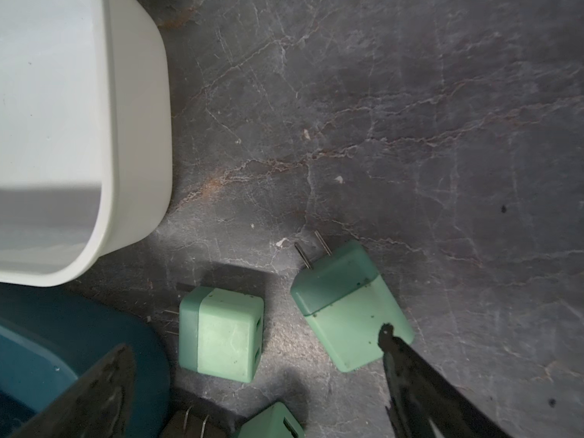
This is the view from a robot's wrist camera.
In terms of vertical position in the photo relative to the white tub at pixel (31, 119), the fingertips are further down.
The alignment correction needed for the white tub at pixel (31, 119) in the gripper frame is 180 millimeters to the left and 64 millimeters up.
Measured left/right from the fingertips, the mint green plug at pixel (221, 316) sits 20 millimeters to the left.
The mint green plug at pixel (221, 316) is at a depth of 143 millimeters.
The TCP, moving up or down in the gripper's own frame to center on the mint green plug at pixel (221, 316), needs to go 20 millimeters down.
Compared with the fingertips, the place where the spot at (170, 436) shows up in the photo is lower.
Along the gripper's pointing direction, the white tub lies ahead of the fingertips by 152 millimeters.
